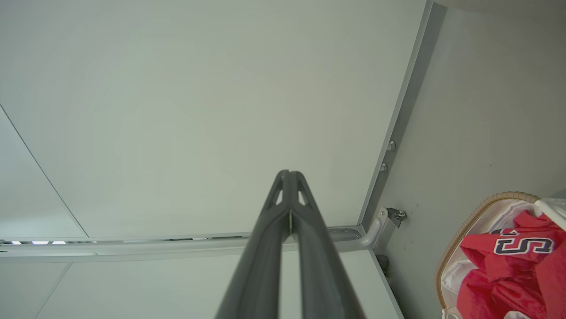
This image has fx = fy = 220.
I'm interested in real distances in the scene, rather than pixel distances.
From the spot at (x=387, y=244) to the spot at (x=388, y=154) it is 36.5 cm.
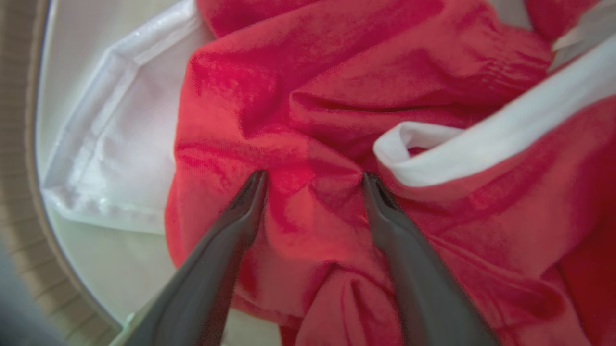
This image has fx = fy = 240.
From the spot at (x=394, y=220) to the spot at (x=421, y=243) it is 1.1 cm.
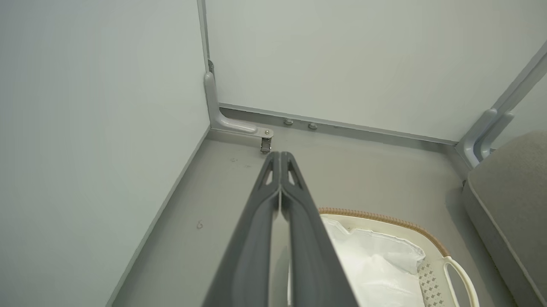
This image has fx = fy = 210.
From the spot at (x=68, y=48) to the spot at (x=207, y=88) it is 38.4 cm.
